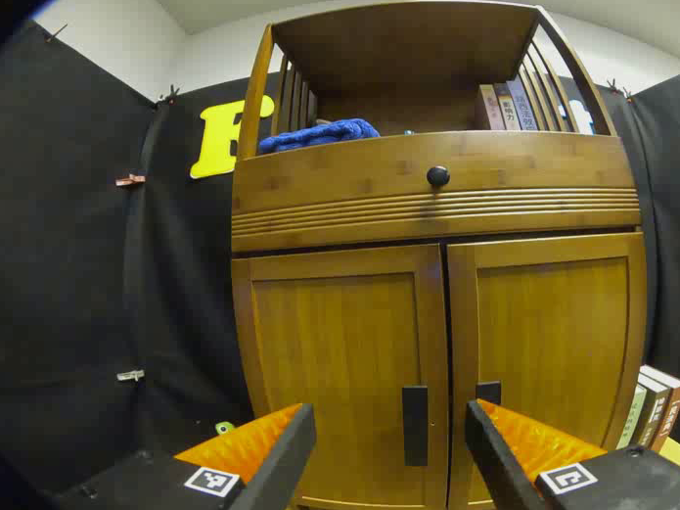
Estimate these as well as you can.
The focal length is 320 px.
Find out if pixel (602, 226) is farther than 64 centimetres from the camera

no

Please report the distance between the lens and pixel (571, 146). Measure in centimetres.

31.0 centimetres

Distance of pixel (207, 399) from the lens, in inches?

34.5 inches

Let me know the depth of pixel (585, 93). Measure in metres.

0.321 metres

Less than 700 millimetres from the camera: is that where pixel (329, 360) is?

yes

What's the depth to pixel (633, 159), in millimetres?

709 millimetres

